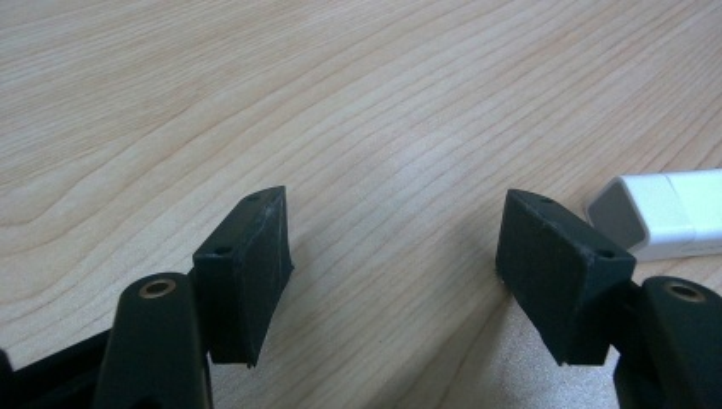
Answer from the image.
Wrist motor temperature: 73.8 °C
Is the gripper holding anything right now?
No, there's nothing between its fingers.
What's the length of the vector from the spot at pixel (578, 155) to the small white block near (659, 212)?
0.038 m
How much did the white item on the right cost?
The photo can't tell me that.
How far is the small white block near (659, 212) from me, looking through this camera?
0.093 m
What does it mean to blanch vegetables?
Boil them briefly, then cool in ice water.
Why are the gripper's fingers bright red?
They aren't red; they're black.
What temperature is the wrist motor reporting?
73.8 °C
